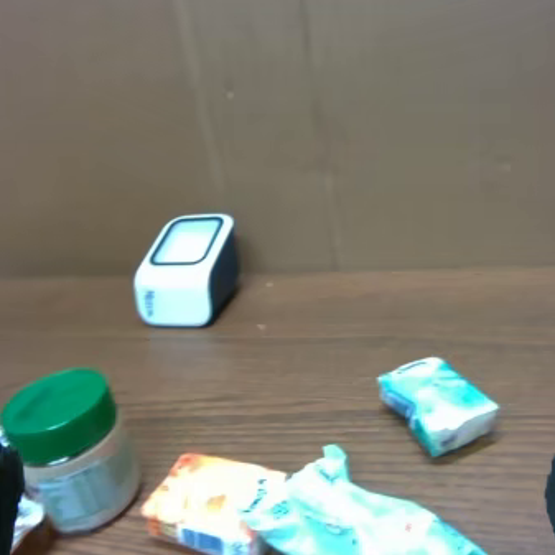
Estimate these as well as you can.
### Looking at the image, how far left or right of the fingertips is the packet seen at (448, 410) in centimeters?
Right: 9.8 centimeters

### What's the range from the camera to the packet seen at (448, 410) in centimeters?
34.7 centimeters

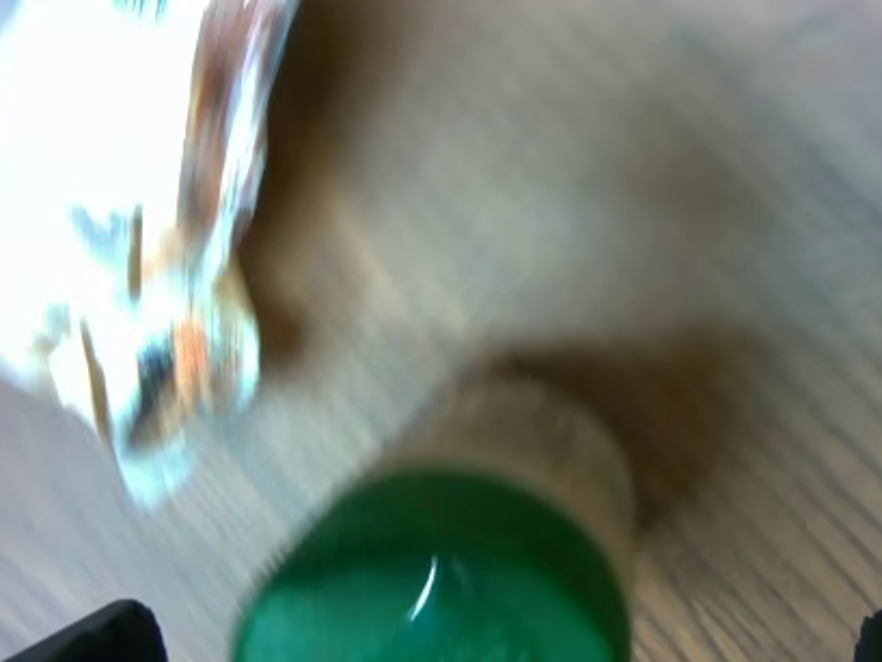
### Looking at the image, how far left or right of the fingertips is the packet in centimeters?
Left: 9.7 centimeters

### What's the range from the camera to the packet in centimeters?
14.2 centimeters

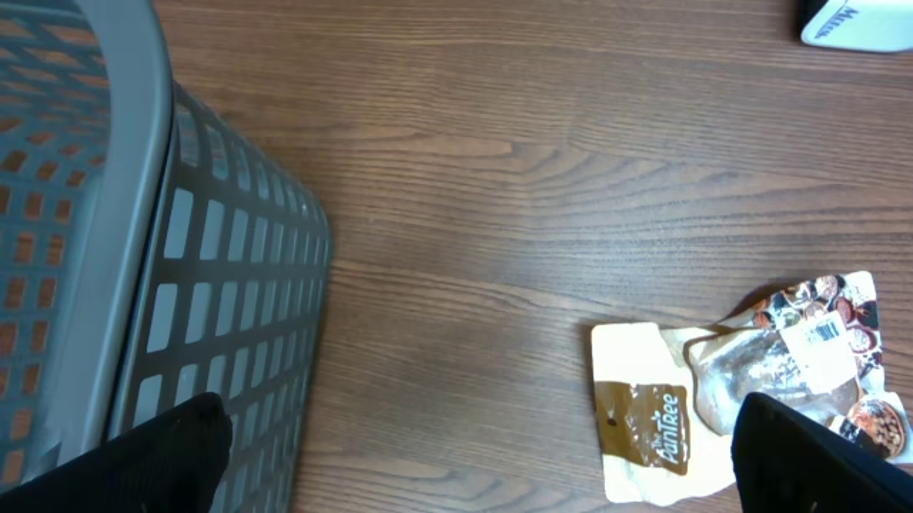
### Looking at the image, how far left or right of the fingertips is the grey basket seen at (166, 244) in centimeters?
Left: 10.5 centimeters

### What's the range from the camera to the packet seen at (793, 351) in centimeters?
33.4 centimeters

